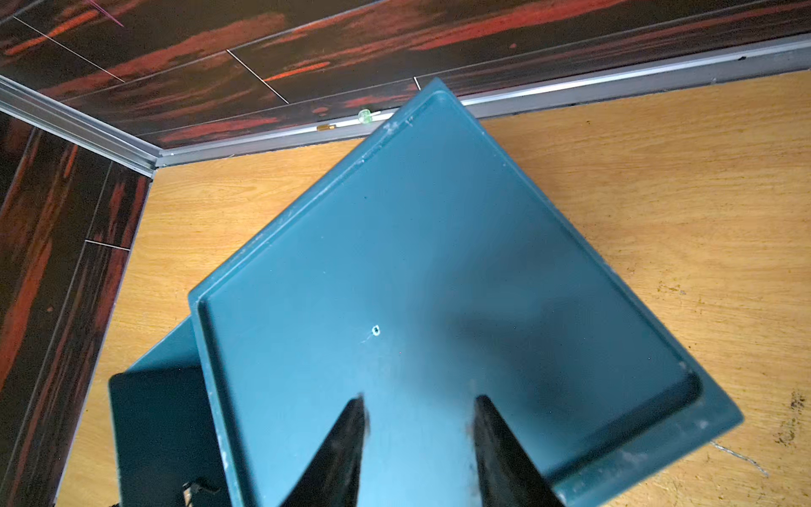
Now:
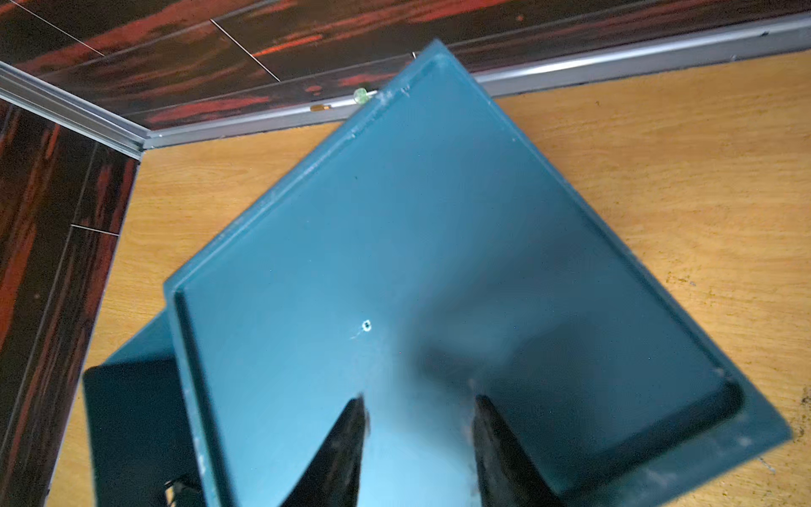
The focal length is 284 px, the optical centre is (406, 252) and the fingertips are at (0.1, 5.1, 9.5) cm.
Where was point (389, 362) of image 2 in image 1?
[394, 363]
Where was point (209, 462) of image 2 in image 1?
[231, 458]
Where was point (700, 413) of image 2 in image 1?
[667, 401]
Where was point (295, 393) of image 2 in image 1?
[309, 393]
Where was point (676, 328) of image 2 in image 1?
[643, 328]
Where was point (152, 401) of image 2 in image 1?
[172, 405]
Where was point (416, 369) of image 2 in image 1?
[418, 369]
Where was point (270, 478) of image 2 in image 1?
[287, 472]
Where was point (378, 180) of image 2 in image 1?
[385, 200]
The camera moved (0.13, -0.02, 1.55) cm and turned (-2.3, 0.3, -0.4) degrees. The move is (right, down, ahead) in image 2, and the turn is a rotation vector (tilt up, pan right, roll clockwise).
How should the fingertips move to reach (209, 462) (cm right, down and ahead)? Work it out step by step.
Match in image 1: (231, 458)
Lens distortion: small
Without the rotation = (231, 458) rotated by (2.3, -0.3, 0.4) degrees = (232, 441)
Parallax in x = 232 − 209 = 23 px
Pixels from centre = 232 − 406 = -174 px
Depth = (focal length × move right − pixels from centre × move ahead) / parallax = (284 × 0.13 − (-174) × 1.55) / 23 = (36.92 − (-269.7)) / 23 = 306.62 / 23 = 13.3 cm
Right of the camera ≈ -9.3 cm
Down from the camera ≈ 9.2 cm
Offset = (right, down, depth) − fingertips = (-9.3, 9.2, 13.3) − (0.1, 5.1, 9.5) = (-9.4, 4.1, 3.8) cm
Is that point where the fingertips would close? no
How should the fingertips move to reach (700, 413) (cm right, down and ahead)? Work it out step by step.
Match in image 1: (667, 401)
Lens distortion: small
Without the rotation = (667, 401) rotated by (2.3, -0.3, 0.4) degrees = (658, 388)
Parallax in x = 658 − 700 = -42 px
Pixels from centre = 658 − 406 = 252 px
Depth = (focal length × move right − pixels from centre × move ahead) / parallax = (284 × 0.13 − 252 × 1.55) / (-42) = (36.92 − 390.6) / (-42) = -353.68 / (-42) = 8.4 cm
Right of the camera ≈ 8.7 cm
Down from the camera ≈ 4.5 cm
Offset = (right, down, depth) − fingertips = (8.7, 4.5, 8.4) − (0.1, 5.1, 9.5) = (8.6, -0.6, -1.1) cm
Is that point where the fingertips would close? no
